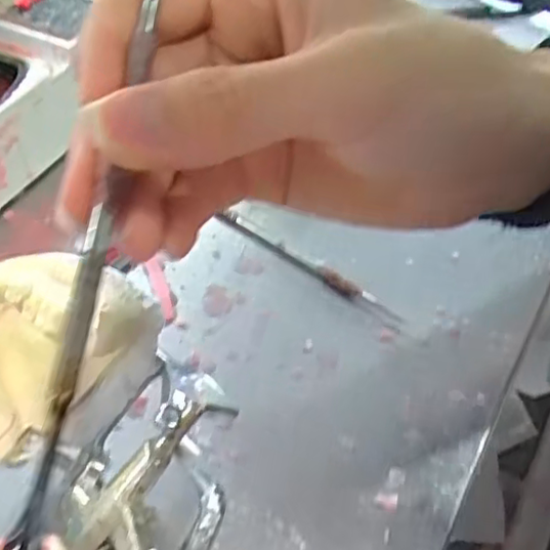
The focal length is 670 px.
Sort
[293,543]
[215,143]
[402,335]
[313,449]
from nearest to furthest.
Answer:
1. [215,143]
2. [293,543]
3. [313,449]
4. [402,335]

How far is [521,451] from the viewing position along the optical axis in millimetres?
446

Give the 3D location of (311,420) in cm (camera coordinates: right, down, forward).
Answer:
(1.5, 5.8, 27.5)

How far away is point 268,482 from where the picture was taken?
0.256m

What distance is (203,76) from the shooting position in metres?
0.143

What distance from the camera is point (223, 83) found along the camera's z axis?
14.2 cm

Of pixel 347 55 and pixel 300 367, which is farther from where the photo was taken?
pixel 300 367

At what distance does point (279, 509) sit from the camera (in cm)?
24.9

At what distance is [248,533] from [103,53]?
17.3cm

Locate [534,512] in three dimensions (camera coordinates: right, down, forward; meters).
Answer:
(0.142, 0.130, 0.386)

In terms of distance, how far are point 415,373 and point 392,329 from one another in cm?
2.4

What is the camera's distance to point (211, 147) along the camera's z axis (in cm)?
14.6

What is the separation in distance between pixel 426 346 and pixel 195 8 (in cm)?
18.7

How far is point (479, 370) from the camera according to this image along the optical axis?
0.294 meters

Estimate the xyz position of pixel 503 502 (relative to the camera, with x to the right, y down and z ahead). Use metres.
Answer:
(0.133, 0.132, 0.409)

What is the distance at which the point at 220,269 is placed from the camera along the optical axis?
330 millimetres

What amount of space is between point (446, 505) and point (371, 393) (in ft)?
0.163

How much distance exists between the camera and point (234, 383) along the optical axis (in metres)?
0.287

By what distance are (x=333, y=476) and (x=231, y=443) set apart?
41 millimetres

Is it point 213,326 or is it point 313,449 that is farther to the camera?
point 213,326

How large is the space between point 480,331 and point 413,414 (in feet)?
0.185

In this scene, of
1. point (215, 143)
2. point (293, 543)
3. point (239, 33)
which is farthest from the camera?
point (293, 543)

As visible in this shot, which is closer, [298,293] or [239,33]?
[239,33]
